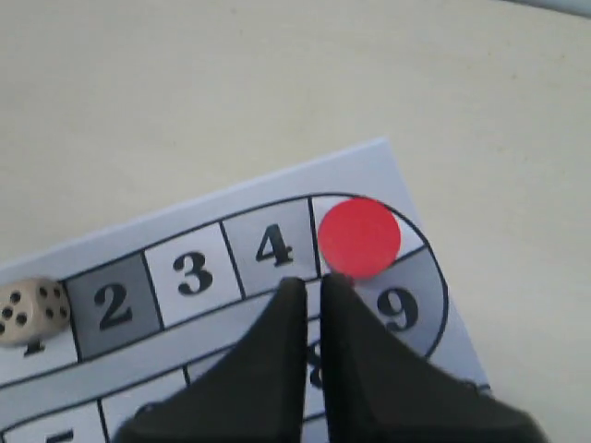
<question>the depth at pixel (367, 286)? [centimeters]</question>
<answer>around 23.5 cm</answer>
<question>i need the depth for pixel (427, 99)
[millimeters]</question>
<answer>around 256 mm</answer>
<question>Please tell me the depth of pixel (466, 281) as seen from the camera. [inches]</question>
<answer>around 9.1 in</answer>
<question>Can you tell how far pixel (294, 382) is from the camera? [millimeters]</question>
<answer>around 71 mm</answer>
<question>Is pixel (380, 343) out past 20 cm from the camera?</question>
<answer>no</answer>
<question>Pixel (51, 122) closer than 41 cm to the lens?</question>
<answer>yes</answer>
